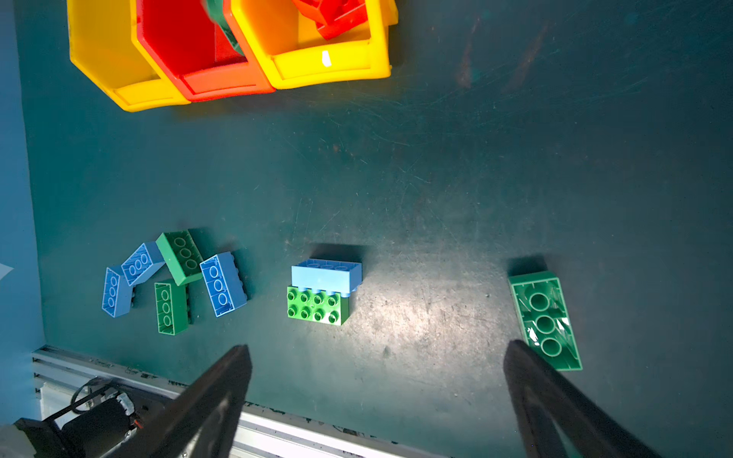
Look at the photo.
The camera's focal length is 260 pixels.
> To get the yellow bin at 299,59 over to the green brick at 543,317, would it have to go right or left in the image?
right
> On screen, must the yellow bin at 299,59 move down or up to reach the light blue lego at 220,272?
down
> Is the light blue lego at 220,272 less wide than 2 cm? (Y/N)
N.
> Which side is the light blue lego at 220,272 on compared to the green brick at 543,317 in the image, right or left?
left
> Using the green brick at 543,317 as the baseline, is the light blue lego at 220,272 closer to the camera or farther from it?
farther
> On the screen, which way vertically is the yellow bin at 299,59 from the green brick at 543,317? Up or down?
up
